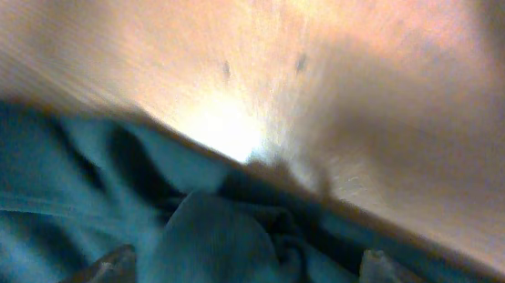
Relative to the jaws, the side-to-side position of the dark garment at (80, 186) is 9.0 centimeters left.
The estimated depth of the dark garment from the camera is 15.6 centimeters.
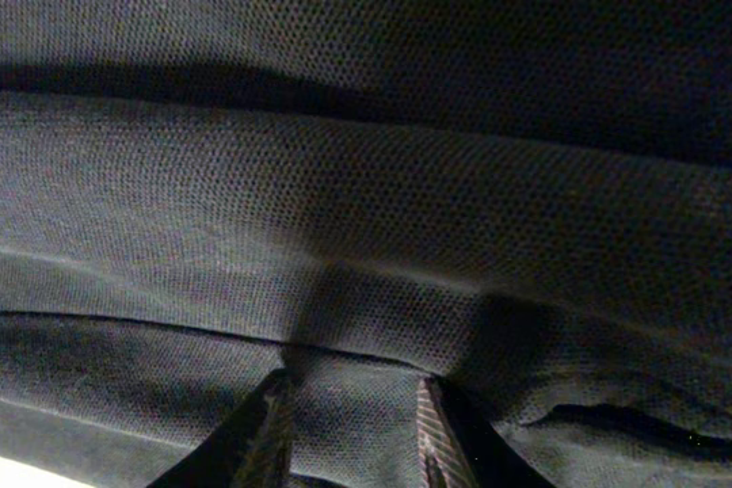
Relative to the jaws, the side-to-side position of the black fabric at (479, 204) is 1.7 centimeters right.
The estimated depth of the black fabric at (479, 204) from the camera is 5.9 centimeters.
